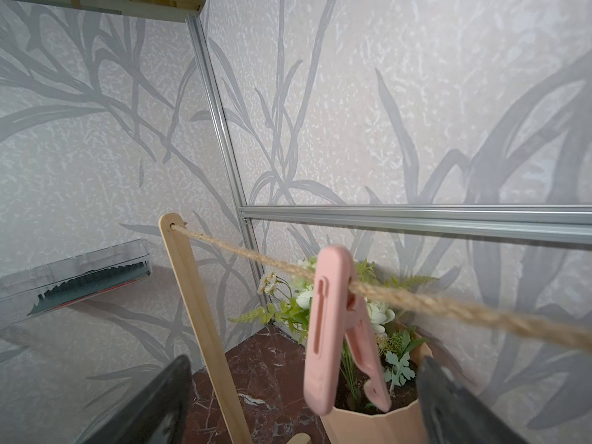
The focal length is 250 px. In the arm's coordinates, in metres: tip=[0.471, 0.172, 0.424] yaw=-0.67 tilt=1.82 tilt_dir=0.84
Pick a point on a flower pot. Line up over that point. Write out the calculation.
Flower pot: pixel (395, 427)
Spot straight below the gripper: (305, 373)
Gap right in the image ≈ 0.068 m
Gap up in the image ≈ 0.179 m (measured parallel to the ground, though from here the point appears below the landing spot)
Image right, in the arm's axes = (cos(yaw), sin(yaw)) = (cos(-0.67), sin(-0.67)) = (0.784, -0.621)
Image up, in the arm's axes = (-sin(yaw), cos(yaw)) = (0.621, 0.784)
Move = gap right × image right + gap up × image up = 0.068 × (0.784, -0.621) + 0.179 × (0.621, 0.784) = (0.164, 0.098) m
Goal = tip + move = (0.471, 0.172) + (0.164, 0.098) = (0.635, 0.270) m
Distance to move = √(0.164² + 0.098²) = 0.191 m
Lined up already (within 0.02 m)? 0.191 ≥ 0.02, so no
